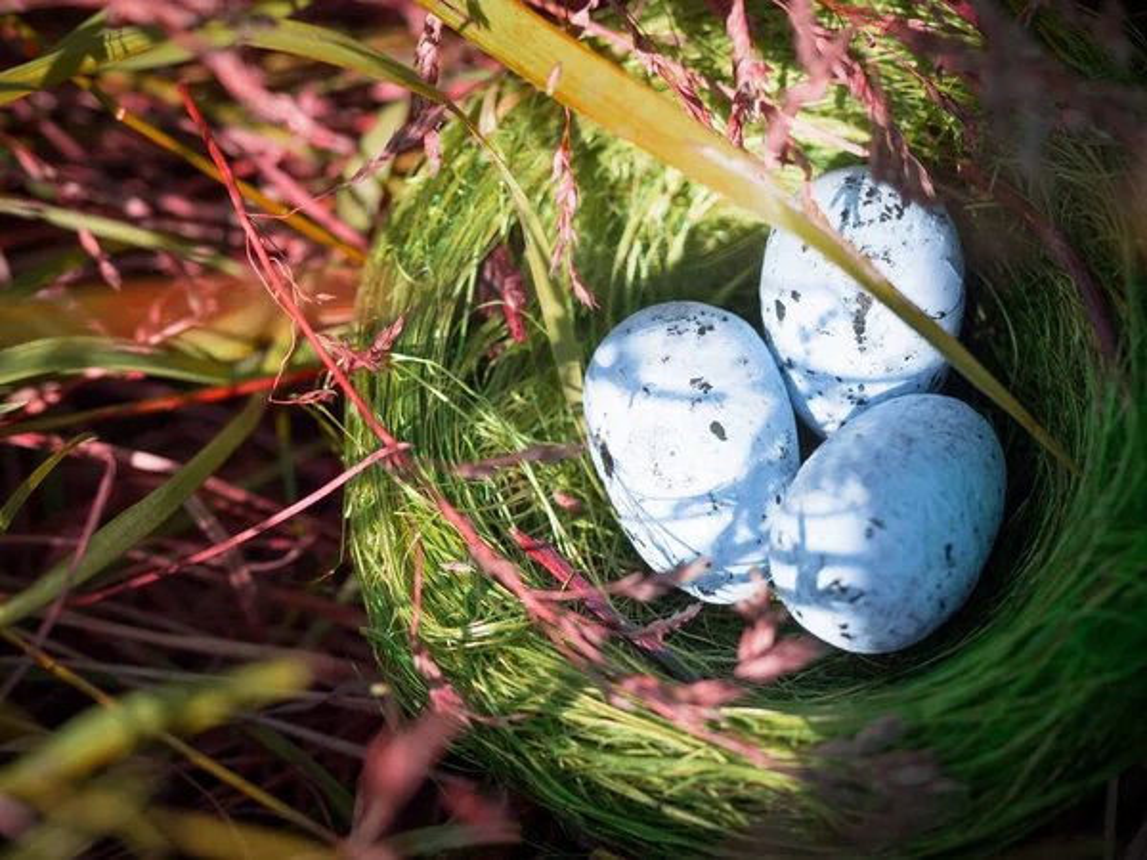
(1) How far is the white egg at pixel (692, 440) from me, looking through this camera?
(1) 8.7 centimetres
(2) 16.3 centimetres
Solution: 2
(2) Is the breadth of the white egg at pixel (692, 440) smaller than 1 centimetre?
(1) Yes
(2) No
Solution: 2
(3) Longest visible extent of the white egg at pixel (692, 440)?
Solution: 3.1 centimetres
